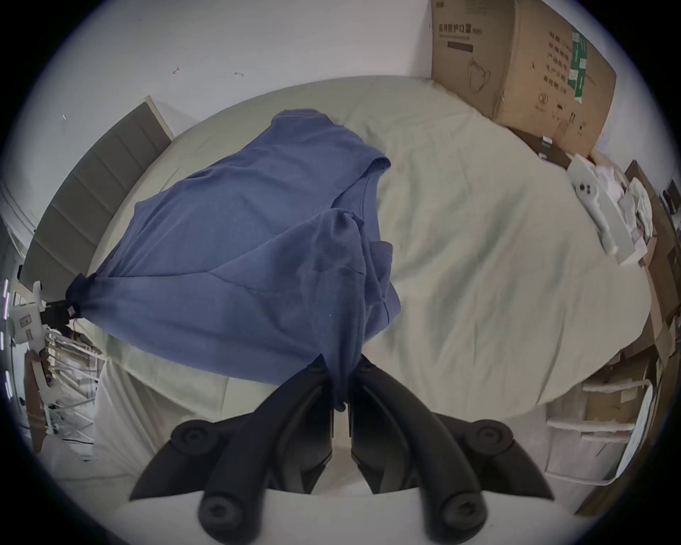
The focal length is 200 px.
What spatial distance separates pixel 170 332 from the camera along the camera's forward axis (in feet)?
0.578

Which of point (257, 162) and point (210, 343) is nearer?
point (210, 343)

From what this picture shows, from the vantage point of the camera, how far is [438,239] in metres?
0.196

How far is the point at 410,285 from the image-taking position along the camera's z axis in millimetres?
178

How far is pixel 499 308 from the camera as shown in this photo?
0.153m

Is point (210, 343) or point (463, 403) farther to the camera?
point (210, 343)

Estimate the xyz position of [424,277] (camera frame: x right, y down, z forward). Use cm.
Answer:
(8.0, 0.5, 18.0)

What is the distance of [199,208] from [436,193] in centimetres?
35.6

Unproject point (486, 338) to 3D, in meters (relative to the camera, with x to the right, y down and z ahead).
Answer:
(0.131, 0.059, 0.144)

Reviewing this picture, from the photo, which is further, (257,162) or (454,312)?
(257,162)

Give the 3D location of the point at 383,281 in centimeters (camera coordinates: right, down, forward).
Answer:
(3.8, 0.7, 17.3)

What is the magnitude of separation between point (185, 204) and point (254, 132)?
0.269m

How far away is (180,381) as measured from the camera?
162 mm

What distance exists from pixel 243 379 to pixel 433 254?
223 mm

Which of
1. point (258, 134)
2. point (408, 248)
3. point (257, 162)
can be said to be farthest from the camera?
point (258, 134)

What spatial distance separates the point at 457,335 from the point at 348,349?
11.1 cm

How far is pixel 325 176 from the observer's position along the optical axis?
254 mm

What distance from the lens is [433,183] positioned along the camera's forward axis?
234 millimetres

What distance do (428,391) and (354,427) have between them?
0.089 m

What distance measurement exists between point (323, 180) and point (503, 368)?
0.296 metres

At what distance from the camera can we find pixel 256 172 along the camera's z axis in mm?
275

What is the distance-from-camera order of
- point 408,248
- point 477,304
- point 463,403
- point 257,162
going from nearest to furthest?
point 463,403
point 477,304
point 408,248
point 257,162

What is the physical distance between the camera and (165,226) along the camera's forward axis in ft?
0.887
